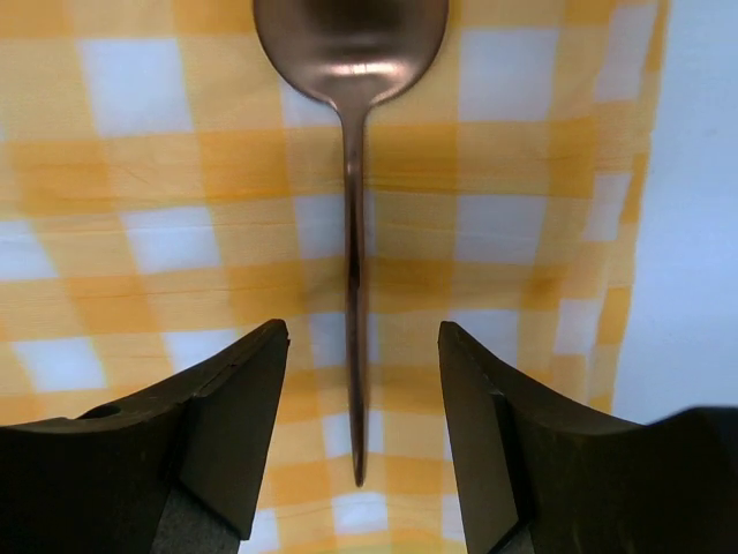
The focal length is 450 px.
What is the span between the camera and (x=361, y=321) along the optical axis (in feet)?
0.540

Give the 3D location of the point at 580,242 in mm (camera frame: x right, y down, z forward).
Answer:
(70, -11, 157)

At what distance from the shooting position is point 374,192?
143 mm

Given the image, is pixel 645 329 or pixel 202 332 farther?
pixel 645 329

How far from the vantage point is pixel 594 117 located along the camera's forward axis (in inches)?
5.44

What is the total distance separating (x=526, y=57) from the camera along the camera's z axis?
128mm

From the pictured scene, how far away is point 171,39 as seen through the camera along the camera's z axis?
120 millimetres

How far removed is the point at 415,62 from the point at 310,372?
11.4 centimetres

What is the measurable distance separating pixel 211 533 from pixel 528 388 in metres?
0.068

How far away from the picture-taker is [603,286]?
0.169 meters

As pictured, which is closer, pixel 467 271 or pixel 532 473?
pixel 532 473

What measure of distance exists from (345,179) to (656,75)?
0.329 feet

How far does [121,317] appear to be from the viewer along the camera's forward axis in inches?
6.19

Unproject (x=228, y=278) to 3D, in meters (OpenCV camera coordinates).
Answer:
(-0.051, 0.002, 0.154)

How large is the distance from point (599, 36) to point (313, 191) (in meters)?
0.094

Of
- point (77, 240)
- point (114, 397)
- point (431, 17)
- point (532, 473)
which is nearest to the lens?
point (532, 473)

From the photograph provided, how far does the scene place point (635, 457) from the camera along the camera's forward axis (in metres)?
0.041

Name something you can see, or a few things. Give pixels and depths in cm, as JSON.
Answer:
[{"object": "copper spoon", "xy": [352, 208], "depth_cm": 14.3}]
